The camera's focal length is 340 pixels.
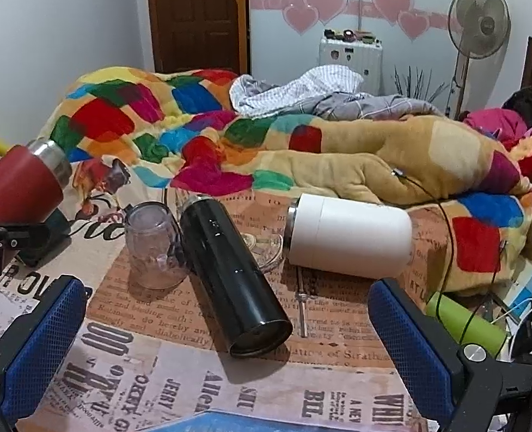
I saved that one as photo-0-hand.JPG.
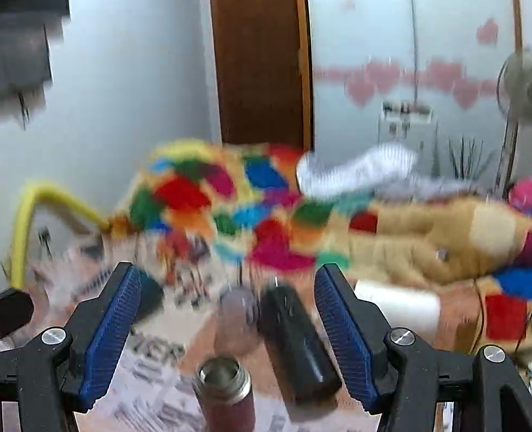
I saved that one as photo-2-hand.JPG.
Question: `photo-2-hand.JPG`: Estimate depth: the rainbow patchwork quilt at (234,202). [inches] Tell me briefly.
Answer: 42.7 inches.

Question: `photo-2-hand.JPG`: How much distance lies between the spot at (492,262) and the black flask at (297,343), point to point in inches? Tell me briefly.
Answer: Somewhere around 21.8 inches.

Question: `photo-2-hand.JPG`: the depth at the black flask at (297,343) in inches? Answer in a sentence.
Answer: It's roughly 16.4 inches from the lens.

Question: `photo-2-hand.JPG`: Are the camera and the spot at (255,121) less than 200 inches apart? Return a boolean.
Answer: True

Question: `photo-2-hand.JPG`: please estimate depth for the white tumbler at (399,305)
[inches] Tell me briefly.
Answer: About 16.8 inches.

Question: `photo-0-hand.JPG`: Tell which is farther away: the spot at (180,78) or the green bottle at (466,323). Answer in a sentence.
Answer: It would be the spot at (180,78).

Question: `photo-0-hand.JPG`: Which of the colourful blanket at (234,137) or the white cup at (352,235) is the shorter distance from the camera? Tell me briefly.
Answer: The white cup, I think.

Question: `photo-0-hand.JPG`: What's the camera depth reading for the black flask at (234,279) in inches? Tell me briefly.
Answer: Looks like 12.4 inches.

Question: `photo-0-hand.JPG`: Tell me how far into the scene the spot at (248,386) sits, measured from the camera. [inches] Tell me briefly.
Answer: Roughly 11.3 inches.

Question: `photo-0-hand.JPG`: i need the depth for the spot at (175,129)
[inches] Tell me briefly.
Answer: Approximately 36.5 inches.

